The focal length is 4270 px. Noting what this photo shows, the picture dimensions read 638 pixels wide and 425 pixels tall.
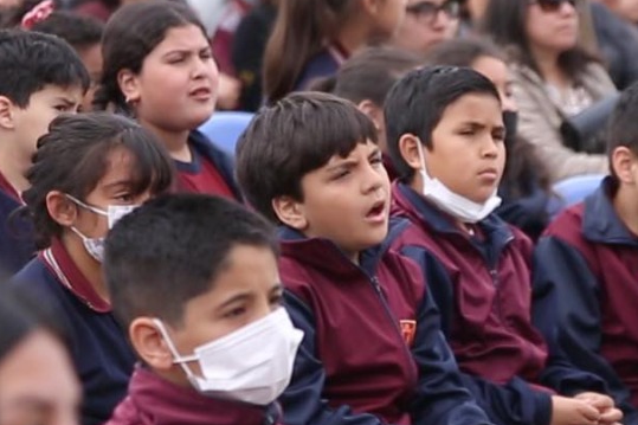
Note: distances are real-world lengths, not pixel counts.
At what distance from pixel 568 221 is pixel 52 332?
244 inches

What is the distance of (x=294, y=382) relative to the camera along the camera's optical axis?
769 centimetres

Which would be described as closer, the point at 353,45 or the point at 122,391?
the point at 122,391

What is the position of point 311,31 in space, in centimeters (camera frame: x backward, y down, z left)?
(-1236, -52, 2)

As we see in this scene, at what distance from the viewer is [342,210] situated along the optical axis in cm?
815

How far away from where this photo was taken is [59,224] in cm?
779

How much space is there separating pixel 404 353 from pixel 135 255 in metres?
1.85

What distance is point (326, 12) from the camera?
12.4 meters

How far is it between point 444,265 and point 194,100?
4.36ft

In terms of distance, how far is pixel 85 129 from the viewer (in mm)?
7942

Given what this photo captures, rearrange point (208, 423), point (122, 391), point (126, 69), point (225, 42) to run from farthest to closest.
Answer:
1. point (225, 42)
2. point (126, 69)
3. point (122, 391)
4. point (208, 423)

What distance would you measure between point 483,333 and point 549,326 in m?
0.49

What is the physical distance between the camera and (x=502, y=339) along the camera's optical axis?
9095mm

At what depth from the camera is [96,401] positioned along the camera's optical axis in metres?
7.65

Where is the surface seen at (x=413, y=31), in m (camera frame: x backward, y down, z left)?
(-14.15, -0.60, -0.31)

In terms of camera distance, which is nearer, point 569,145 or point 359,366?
point 359,366

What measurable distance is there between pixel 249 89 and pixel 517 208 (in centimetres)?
410

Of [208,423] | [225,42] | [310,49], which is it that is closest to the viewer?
[208,423]

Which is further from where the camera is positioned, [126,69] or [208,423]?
[126,69]

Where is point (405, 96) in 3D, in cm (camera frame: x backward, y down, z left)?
(-953, -26, -19)

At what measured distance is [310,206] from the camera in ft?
27.0

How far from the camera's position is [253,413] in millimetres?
6230

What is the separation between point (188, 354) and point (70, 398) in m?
2.67
